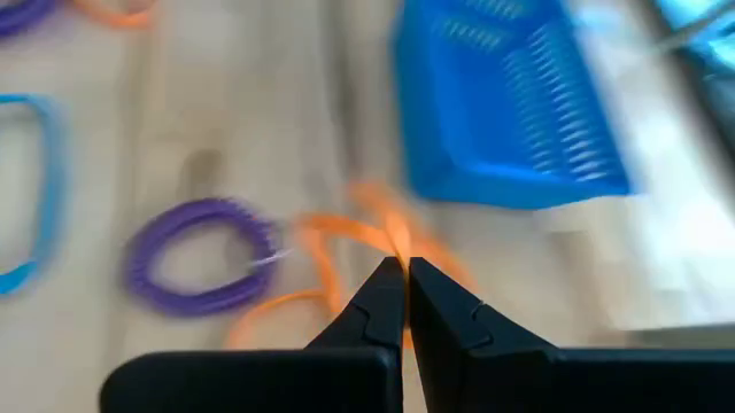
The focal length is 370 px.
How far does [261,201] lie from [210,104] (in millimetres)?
55

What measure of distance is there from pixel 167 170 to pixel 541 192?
0.573 ft

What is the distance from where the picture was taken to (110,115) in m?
0.16

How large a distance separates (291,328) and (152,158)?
0.307 ft

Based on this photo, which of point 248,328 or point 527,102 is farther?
point 527,102

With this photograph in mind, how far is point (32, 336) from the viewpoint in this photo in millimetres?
121

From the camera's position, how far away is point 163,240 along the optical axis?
0.462 feet

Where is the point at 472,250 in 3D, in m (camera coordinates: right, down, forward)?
(0.054, 0.025, 0.207)

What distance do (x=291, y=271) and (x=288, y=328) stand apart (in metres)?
0.02

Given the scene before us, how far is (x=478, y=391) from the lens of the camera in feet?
0.18

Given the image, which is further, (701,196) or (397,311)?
(701,196)

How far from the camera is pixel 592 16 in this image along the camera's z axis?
0.40 metres

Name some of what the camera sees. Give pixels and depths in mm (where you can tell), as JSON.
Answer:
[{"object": "blue slatted basket", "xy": [504, 103], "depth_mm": 267}, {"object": "thin orange band", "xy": [370, 235]}]

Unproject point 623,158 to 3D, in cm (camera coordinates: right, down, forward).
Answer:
(13.1, -2.5, 19.6)

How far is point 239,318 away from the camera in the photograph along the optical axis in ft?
0.48

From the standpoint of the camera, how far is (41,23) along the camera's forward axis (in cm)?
16.1

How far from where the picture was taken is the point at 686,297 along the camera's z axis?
10.41 inches

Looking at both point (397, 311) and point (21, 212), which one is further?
point (21, 212)
